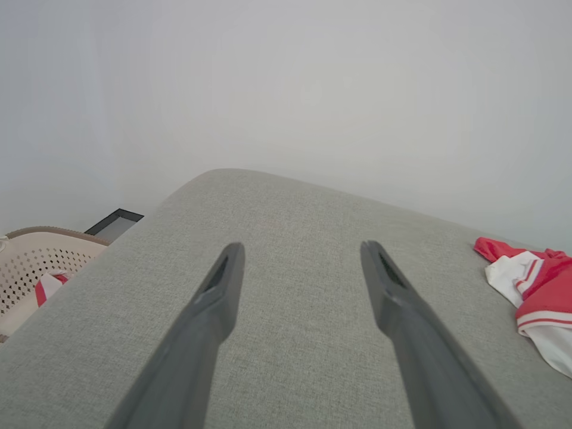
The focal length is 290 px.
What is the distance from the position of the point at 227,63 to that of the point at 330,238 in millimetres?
429

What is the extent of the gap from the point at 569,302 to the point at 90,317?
470mm

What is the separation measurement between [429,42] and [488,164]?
277 mm

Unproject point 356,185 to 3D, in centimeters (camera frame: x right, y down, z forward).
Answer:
(16.1, -6.8, 66.5)

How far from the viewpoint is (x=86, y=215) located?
2.657 feet

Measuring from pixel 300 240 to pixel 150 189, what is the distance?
60.2 cm

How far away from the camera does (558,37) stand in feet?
1.44

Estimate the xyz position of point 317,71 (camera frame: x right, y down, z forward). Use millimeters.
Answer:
(60, -277, 556)

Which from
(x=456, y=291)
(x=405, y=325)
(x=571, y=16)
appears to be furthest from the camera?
(x=571, y=16)

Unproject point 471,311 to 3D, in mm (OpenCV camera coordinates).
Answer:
(200, 106, 306)

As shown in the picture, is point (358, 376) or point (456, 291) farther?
point (456, 291)

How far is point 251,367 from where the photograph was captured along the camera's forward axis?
0.24 metres

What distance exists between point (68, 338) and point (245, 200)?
0.26 meters

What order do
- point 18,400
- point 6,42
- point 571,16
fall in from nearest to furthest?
point 18,400
point 571,16
point 6,42

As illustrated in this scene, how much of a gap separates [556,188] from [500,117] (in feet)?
0.70

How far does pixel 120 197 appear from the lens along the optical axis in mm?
873

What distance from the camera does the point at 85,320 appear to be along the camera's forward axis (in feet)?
0.87

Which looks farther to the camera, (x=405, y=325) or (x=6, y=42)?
(x=6, y=42)

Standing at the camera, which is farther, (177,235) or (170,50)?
(170,50)

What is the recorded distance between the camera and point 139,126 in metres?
0.72

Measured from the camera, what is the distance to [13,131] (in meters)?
0.56

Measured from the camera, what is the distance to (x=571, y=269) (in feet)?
1.03

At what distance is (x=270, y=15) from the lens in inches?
20.59
